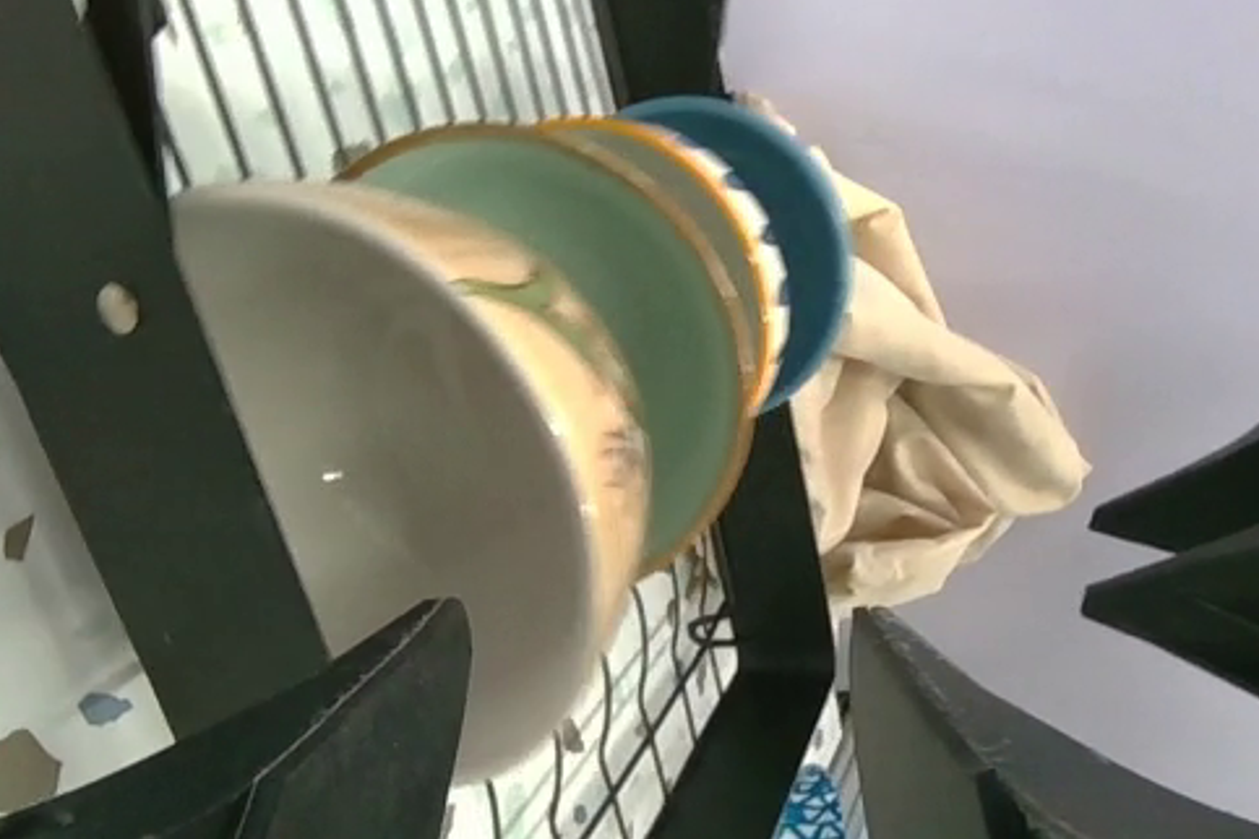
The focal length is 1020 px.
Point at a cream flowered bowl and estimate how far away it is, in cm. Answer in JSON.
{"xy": [431, 397], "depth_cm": 15.9}
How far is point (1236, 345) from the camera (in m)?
0.602
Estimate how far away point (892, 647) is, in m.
0.122
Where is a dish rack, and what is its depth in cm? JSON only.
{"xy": [118, 19], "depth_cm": 15.1}
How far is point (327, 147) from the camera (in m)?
0.293
